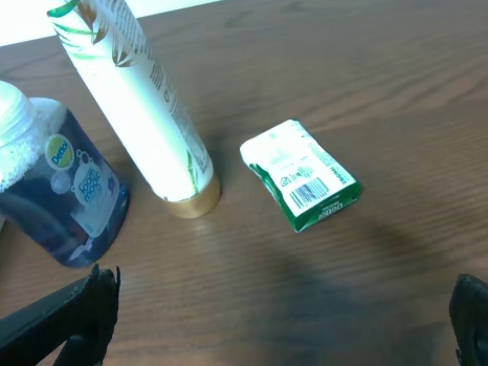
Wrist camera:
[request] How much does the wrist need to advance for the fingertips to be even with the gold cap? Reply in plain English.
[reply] About 15 cm, forward only.
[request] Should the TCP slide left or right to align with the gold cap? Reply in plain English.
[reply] Should be left.
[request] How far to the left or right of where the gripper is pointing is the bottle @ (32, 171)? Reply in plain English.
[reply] Approximately 15 cm left.
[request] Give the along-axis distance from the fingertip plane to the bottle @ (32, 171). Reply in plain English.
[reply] 11 cm in the pointing direction.
